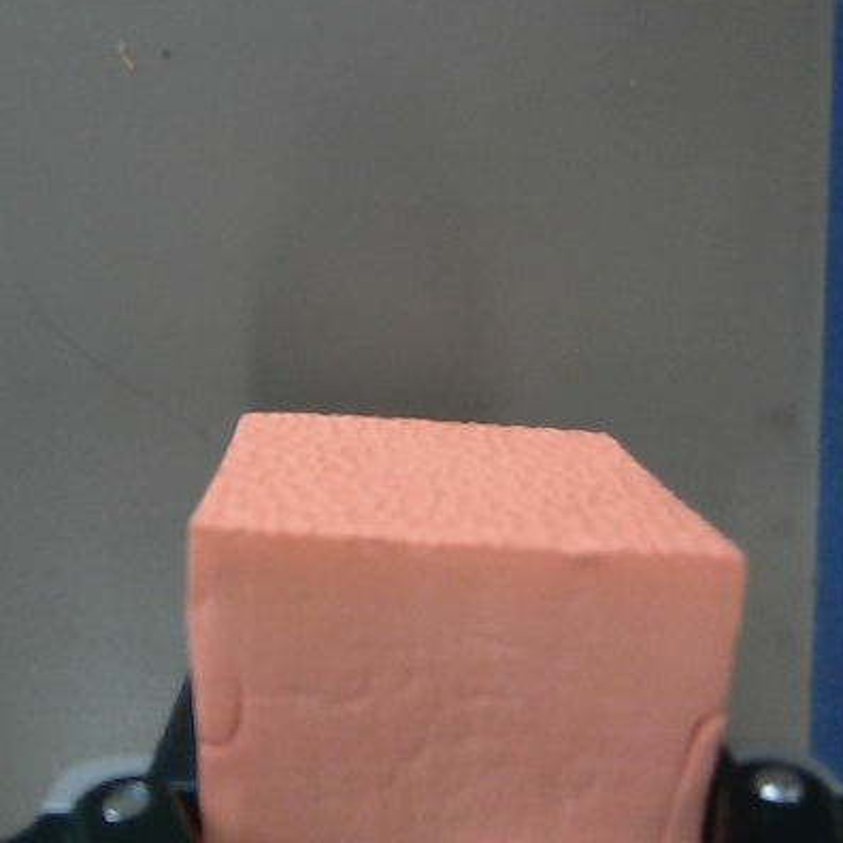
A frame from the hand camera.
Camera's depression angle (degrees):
81
